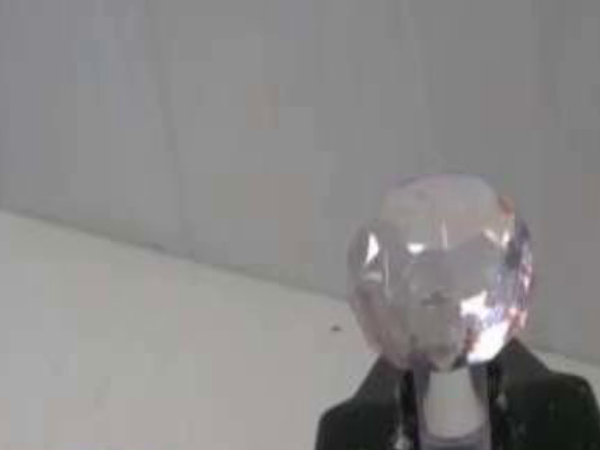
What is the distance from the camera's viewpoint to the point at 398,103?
40.8 centimetres

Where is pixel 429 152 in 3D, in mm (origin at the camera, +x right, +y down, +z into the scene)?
(78, -33, 402)

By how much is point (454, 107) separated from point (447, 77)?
0.043 feet

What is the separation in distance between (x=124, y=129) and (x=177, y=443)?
25.7 centimetres

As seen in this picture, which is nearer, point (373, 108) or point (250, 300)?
point (373, 108)

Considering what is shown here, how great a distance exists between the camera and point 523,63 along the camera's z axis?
35.2 centimetres

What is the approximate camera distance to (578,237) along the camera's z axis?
354mm

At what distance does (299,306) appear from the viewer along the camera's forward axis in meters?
0.485

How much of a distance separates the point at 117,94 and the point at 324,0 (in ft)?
0.728

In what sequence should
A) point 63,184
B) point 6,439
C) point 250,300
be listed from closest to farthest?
point 6,439 < point 250,300 < point 63,184

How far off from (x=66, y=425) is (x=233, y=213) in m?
0.167

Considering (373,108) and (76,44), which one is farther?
(76,44)

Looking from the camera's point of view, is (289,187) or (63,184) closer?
(289,187)

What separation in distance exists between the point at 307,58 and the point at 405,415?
0.352 meters

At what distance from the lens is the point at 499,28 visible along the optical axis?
356 mm

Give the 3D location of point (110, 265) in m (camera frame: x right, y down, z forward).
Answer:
(-0.151, 0.026, 0.588)

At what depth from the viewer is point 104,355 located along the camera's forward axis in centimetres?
47.2

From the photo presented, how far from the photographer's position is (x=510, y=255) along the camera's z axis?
10.2 cm

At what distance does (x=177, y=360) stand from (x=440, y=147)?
0.644 feet

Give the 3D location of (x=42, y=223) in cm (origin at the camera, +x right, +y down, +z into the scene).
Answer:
(-23.6, 0.1, 68.6)

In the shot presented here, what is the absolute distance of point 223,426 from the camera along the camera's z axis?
39.0 centimetres

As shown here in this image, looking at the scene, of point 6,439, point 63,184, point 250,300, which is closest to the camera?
point 6,439

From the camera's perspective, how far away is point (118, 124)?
586 millimetres
